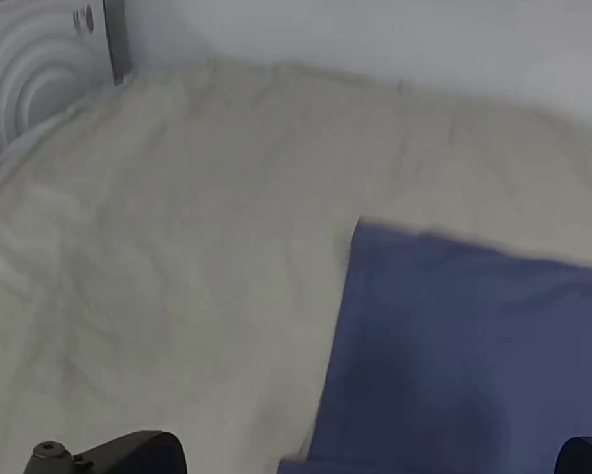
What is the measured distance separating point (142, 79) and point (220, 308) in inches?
33.18

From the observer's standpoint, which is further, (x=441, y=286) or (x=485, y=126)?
(x=485, y=126)

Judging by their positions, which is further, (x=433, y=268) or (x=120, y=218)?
(x=120, y=218)

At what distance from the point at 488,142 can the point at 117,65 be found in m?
1.306

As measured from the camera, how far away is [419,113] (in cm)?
62.9

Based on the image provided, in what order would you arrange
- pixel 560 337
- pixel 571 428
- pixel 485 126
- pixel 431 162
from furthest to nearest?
pixel 485 126, pixel 431 162, pixel 560 337, pixel 571 428

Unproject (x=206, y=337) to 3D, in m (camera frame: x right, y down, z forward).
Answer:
(-0.069, 0.074, 0.268)

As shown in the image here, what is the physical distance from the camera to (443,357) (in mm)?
237

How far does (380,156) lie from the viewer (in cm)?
47.4

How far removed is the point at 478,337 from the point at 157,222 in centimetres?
32.9

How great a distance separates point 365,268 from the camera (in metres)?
0.309

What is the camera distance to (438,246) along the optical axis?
32.4 cm

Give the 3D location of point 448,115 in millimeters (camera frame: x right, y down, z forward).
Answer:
(280, -236, 628)

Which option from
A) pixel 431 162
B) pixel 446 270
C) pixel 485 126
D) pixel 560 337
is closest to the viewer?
pixel 560 337

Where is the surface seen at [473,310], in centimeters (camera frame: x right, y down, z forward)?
(14.1, 5.9, 26.4)

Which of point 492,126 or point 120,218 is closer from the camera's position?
point 120,218

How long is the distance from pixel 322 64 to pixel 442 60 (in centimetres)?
32.3

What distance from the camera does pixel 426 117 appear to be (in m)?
0.612

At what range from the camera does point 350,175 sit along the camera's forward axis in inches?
17.19

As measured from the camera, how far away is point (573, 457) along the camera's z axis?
6.3 centimetres

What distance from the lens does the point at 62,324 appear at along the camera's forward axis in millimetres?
281

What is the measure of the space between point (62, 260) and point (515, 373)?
0.434 m

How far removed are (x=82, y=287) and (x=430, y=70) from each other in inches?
35.16
